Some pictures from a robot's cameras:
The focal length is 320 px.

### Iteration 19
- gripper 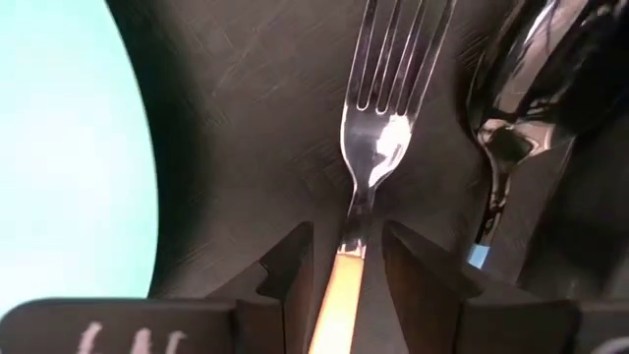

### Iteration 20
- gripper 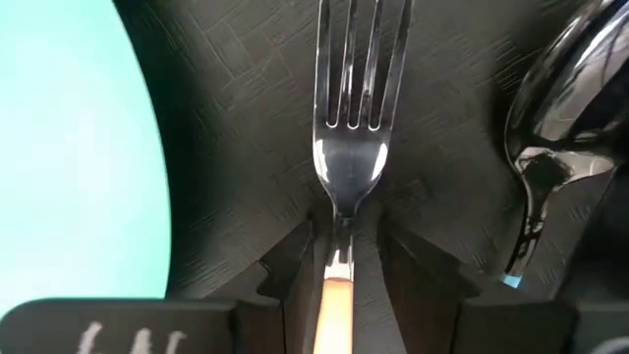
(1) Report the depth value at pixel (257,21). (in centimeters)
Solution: 8.8
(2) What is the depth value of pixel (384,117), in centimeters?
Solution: 9.1
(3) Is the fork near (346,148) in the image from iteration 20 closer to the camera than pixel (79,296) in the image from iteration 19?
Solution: yes
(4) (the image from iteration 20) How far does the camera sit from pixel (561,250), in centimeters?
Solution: 10.2
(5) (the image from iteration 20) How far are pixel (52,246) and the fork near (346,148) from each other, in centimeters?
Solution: 10.9
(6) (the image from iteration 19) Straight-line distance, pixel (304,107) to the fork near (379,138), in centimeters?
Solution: 2.7
